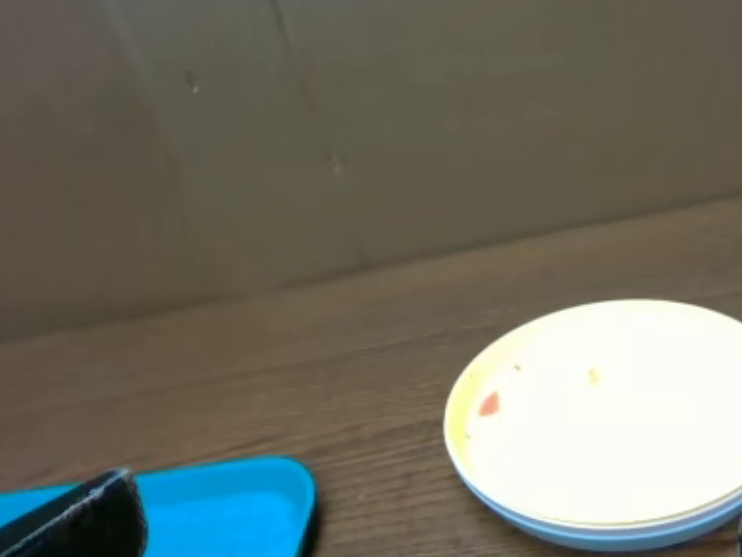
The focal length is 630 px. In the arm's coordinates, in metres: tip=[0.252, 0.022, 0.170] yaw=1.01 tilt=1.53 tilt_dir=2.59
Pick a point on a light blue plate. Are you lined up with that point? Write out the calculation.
Light blue plate: pixel (228, 509)
Spot straight below the gripper: below the image
Error right in the image ≈ -0.180 m
Error up in the image ≈ 0.200 m
Image right, in the arm's axes = (cos(yaw), sin(yaw)) = (cos(1.01), sin(1.01)) = (0.532, 0.847)
Image up, in the arm's axes = (-sin(yaw), cos(yaw)) = (-0.847, 0.532)
Move = error right · image right + error up · image up = -0.180 · (0.532, 0.847) + 0.200 · (-0.847, 0.532) = (-0.265, -0.046) m
New position = tip + move = (0.252, 0.022) + (-0.265, -0.046) = (-0.013, -0.024) m
Length of the move = √((-0.265)² + (-0.046)²) = 0.269 m
Lined up (within 0.02 m)? 0.269 ≥ 0.02, so no
